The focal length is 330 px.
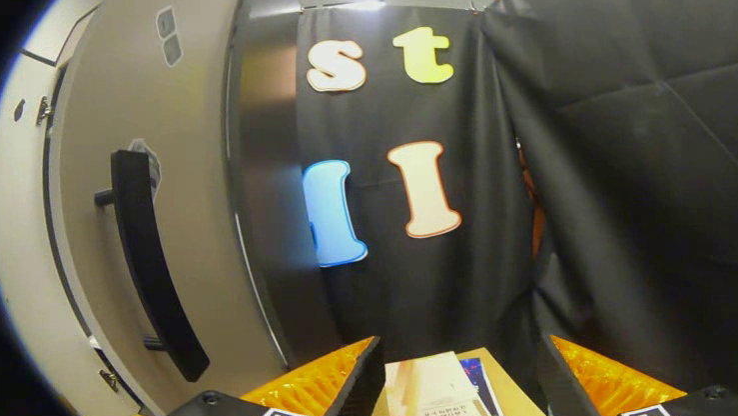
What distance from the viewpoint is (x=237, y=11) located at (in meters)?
0.326

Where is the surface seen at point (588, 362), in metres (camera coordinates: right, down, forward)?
(0.081, 0.072, 0.089)

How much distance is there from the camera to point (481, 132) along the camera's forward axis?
0.959 metres

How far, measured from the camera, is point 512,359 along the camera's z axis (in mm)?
898

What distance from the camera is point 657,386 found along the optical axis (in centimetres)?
5.7

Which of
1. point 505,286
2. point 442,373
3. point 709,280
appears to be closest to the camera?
point 709,280

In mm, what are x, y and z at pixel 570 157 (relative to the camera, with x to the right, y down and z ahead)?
(508, -152, 680)

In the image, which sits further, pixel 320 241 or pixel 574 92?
pixel 320 241

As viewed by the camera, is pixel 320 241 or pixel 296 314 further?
pixel 320 241

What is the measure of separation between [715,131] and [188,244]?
723mm

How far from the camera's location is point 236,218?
347 millimetres

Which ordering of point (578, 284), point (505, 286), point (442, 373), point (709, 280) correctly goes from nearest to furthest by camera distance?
point (709, 280) → point (442, 373) → point (578, 284) → point (505, 286)

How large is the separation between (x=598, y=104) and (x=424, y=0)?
99.5 cm

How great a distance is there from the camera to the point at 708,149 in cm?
27.6

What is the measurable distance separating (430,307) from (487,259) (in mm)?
247

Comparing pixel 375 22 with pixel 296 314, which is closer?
pixel 296 314

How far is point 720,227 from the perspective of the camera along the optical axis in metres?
0.268

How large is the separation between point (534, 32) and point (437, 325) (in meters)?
1.058

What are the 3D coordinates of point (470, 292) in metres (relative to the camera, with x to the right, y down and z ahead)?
(0.309, 0.305, 0.925)

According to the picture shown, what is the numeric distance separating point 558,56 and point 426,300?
872 millimetres

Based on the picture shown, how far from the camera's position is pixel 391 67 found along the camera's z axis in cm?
99.2

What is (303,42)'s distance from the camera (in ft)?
3.153

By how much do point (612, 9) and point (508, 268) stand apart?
888mm
